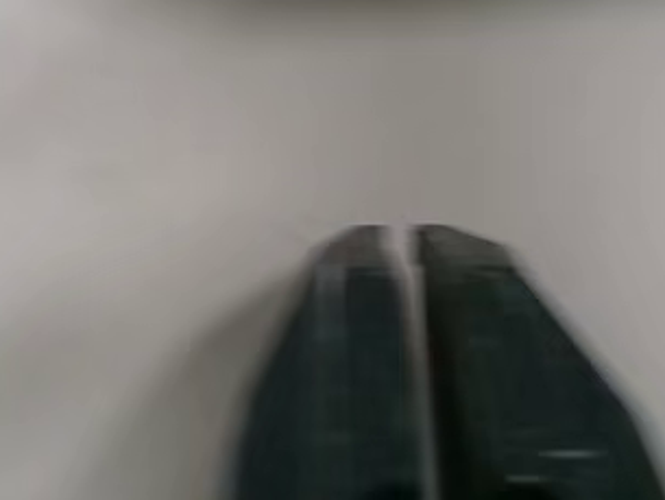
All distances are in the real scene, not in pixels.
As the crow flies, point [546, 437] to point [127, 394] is 0.050 metres.
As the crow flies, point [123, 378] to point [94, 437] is 0.007 metres.
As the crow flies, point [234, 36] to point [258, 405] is 0.061 metres.
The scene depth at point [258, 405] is 0.076 metres.
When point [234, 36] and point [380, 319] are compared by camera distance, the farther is point [234, 36].
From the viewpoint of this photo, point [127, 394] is 0.099 metres away.
